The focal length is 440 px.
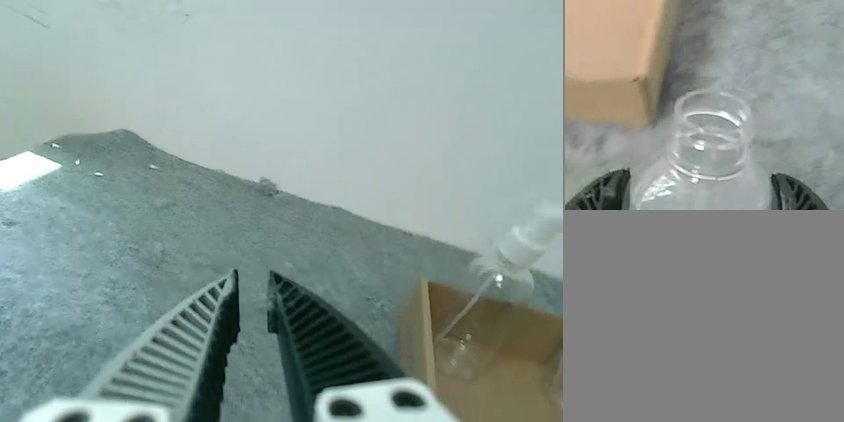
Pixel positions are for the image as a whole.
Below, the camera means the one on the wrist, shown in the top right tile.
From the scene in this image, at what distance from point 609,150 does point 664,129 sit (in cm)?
3.7

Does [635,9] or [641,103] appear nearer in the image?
[641,103]

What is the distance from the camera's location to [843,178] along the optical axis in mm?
279

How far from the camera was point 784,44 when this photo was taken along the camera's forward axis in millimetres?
331

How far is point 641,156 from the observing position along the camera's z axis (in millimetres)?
282

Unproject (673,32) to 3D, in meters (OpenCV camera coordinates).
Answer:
(-0.023, -0.053, 0.324)

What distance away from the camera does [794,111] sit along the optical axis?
12.01 inches

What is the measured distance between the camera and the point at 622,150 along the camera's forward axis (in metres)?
0.284

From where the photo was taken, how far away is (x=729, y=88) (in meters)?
0.310

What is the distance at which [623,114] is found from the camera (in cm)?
27.7

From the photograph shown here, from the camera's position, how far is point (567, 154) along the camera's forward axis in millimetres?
282

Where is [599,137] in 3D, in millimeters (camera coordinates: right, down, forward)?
(-68, 21, 288)

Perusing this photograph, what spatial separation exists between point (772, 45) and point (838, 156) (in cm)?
9.7

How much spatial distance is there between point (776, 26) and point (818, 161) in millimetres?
112

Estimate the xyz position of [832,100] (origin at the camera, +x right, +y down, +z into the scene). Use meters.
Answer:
(0.090, -0.003, 0.309)

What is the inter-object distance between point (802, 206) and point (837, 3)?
0.880 feet

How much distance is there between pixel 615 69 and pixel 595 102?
55 millimetres

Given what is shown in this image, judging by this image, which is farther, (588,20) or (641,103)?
(588,20)

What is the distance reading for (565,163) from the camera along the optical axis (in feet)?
0.917

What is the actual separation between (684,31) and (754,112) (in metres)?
0.083
